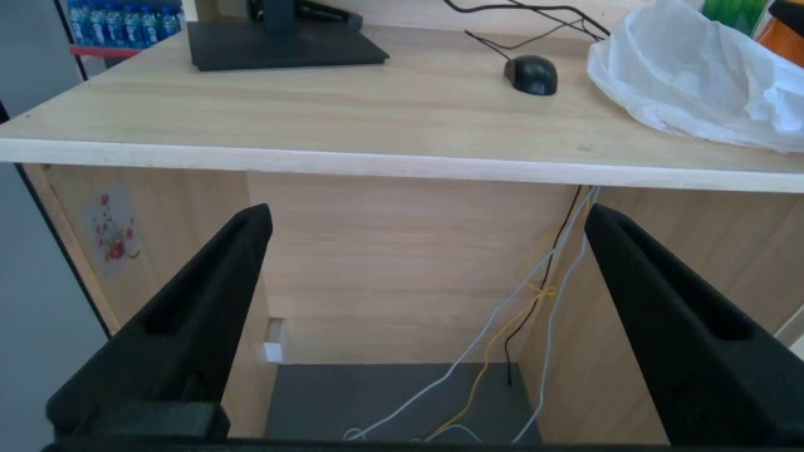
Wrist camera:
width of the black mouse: 0.059 m
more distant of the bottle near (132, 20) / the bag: the bottle
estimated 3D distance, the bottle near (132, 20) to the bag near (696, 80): 1.836 m
